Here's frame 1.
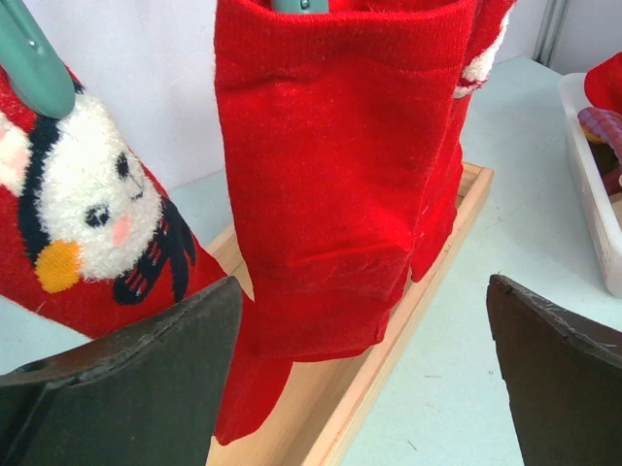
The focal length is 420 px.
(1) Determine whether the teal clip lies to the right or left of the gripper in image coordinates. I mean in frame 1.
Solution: left
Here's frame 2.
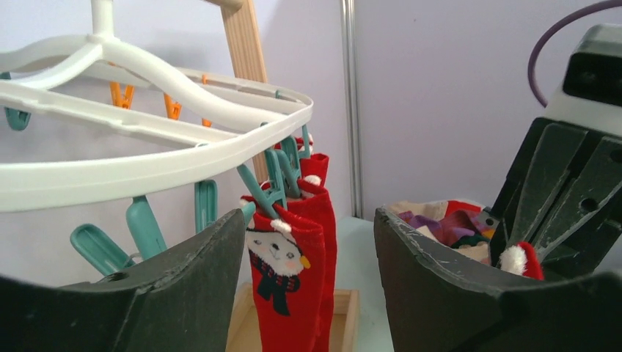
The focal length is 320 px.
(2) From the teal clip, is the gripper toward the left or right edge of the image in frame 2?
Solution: right
